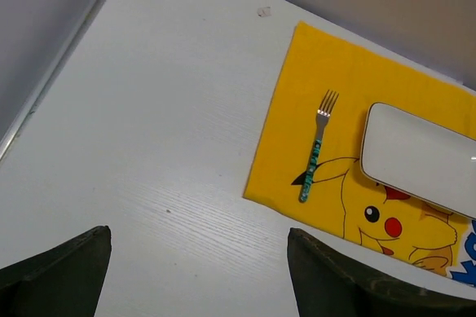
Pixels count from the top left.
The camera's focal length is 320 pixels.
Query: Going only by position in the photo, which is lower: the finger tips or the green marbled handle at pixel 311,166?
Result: the finger tips
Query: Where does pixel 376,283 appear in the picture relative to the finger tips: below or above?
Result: below
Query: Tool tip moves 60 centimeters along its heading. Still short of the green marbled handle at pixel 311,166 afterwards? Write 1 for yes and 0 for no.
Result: 0
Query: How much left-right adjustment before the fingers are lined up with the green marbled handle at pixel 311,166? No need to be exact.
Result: right by 18 centimeters
